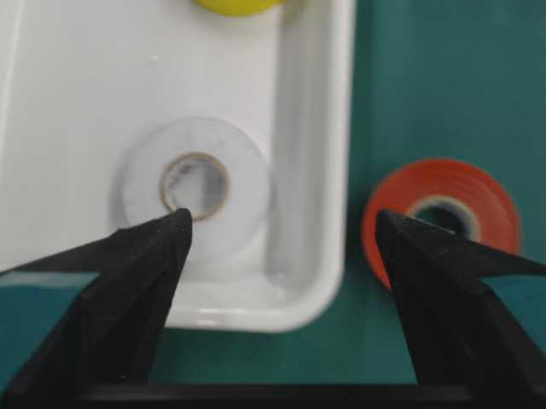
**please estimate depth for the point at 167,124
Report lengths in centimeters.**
30.5

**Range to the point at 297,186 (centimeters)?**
29.0

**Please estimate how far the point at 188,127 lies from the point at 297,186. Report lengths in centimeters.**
6.5

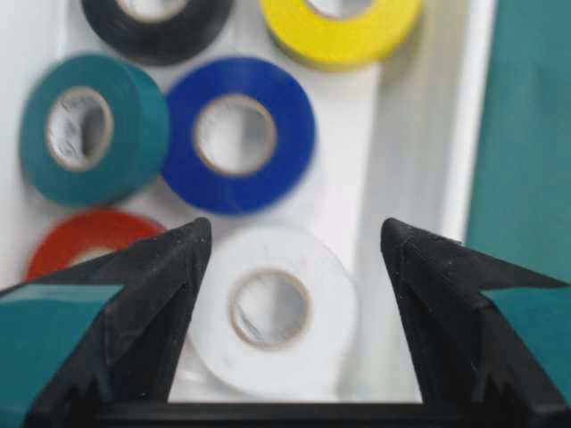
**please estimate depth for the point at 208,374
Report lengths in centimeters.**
27.2

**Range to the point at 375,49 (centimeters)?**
25.6

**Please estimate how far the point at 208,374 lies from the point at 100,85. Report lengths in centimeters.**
14.3

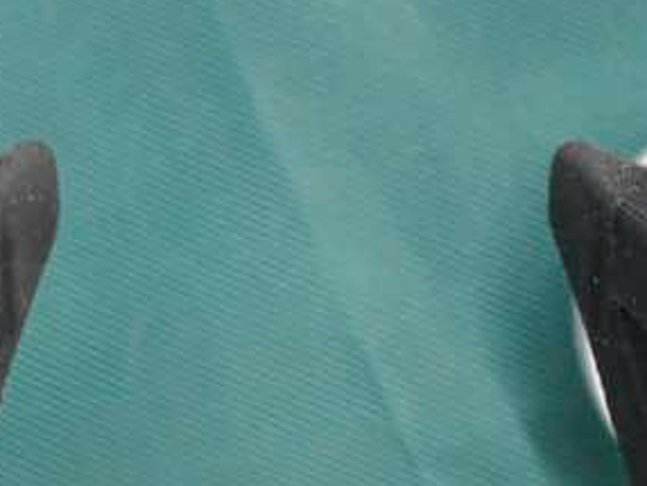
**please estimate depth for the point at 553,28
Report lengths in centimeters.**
25.2

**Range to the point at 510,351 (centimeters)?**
25.1

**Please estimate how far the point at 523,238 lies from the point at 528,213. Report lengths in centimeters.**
0.4

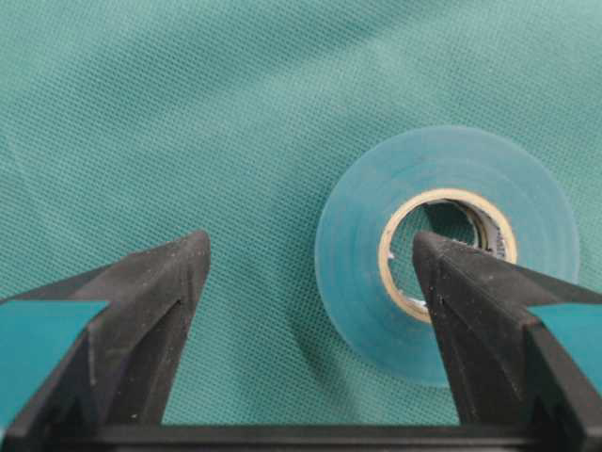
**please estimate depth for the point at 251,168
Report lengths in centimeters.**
17.6

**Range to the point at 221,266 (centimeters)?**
17.7

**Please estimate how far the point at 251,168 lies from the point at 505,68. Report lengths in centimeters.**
7.9

